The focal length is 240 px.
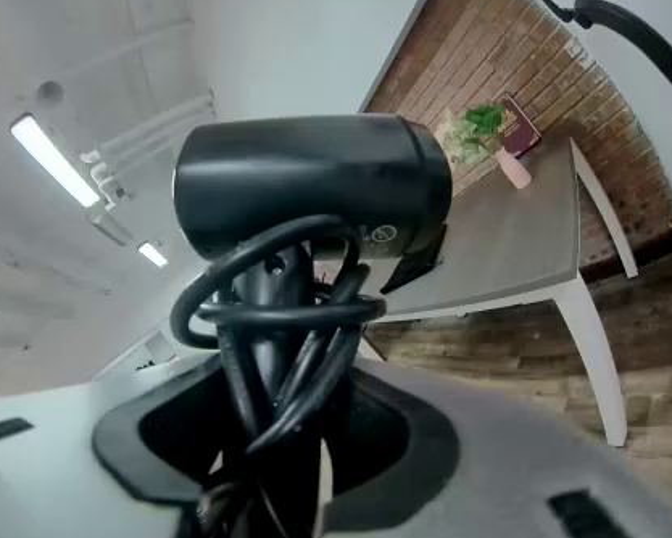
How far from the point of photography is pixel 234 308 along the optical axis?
0.278 ft

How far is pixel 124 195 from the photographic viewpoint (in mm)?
1805

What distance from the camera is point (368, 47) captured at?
80.5cm

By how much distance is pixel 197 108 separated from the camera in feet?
5.511

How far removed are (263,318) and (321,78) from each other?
54.55 inches

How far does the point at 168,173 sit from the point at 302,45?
8.314ft

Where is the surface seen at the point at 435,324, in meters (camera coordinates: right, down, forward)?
(0.809, 0.452, 1.994)

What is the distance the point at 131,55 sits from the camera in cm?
100.3

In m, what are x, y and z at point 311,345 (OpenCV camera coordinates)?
(-0.008, 0.029, 0.091)

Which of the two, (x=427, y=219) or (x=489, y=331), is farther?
(x=489, y=331)

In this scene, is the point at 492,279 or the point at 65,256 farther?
the point at 65,256

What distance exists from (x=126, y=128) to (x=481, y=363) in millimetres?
3475

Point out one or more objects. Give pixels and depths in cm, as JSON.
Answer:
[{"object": "black hair dryer", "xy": [315, 194], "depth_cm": 9.7}]

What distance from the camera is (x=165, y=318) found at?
4519 millimetres

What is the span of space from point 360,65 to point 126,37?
1767 millimetres

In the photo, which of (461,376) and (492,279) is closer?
(492,279)

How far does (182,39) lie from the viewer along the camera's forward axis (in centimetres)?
120.9

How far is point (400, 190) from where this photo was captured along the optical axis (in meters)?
0.102
